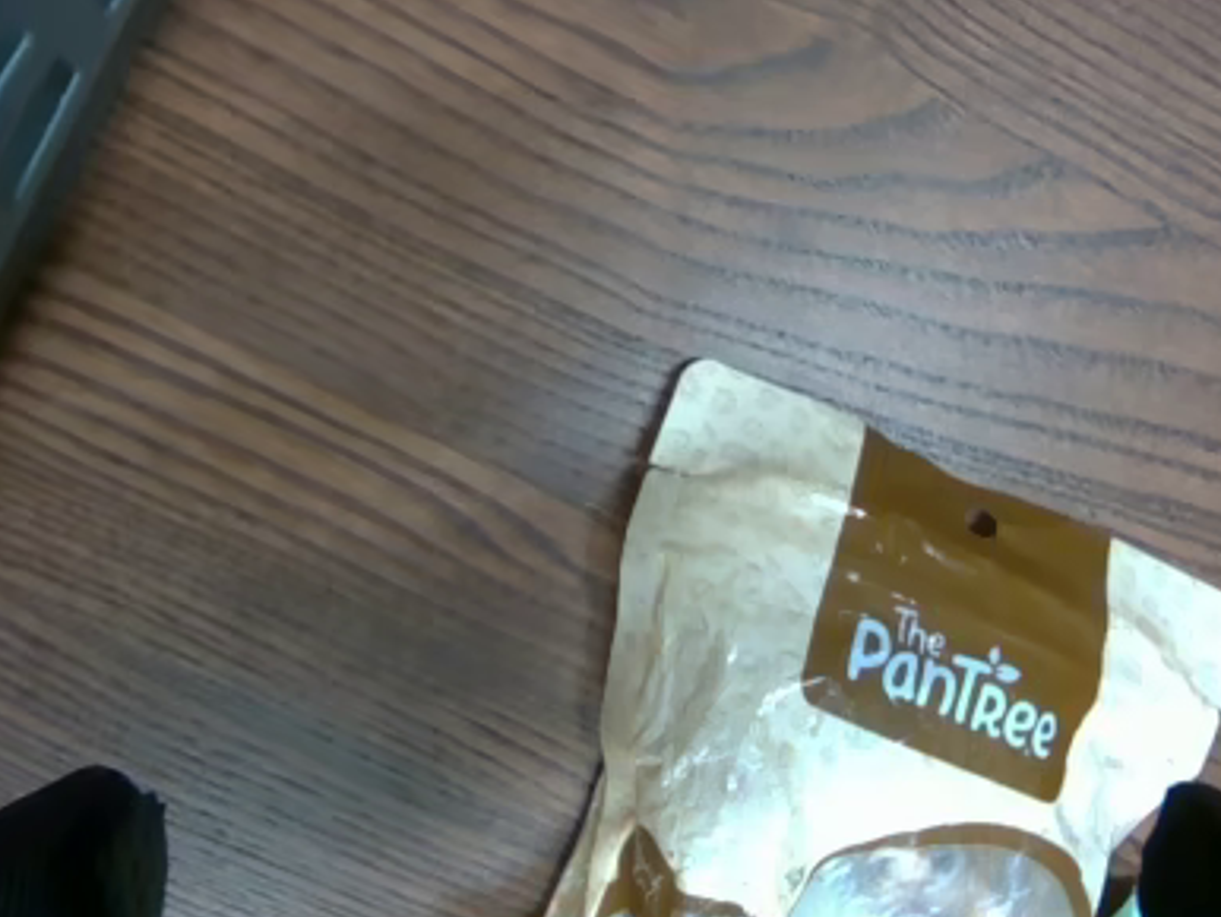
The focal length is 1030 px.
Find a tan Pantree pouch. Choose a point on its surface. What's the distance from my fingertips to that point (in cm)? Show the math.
Where the fingertips would meet: at (627, 831), depth ≈ 9.5 cm
Tan Pantree pouch: at (922, 671), depth ≈ 21.4 cm
Ahead = object depth - fingertip depth = 21.4 - 9.5 = 11.9 cm
Right of the fingertips ≈ 6.0 cm
Down from the fingertips ≈ 0.9 cm
Straight-line distance = √(ahead² + right² + down²) = √(11.9² + 6.0² + 0.9²) = 13.4 cm
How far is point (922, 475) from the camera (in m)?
0.237
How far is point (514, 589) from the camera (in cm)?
23.7
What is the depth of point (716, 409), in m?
0.231
